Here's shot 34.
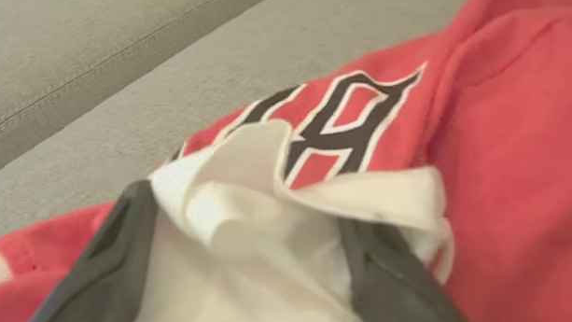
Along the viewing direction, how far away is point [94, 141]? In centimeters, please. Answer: Roughly 23.1 cm.
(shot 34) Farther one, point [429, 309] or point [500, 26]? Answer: Point [500, 26].
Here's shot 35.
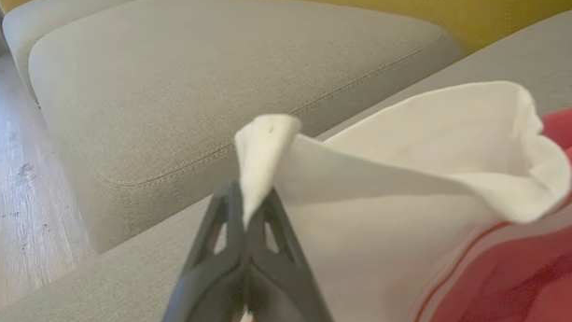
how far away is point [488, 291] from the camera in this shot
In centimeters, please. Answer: Roughly 17.2 cm.
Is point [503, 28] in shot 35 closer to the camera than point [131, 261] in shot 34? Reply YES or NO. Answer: NO.
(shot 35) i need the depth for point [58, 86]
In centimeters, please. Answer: Roughly 80.1 cm.
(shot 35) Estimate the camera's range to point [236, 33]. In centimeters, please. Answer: Roughly 73.6 cm.
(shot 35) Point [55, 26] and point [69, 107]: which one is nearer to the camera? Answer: Point [69, 107].
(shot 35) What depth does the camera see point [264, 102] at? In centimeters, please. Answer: Roughly 54.4 cm.
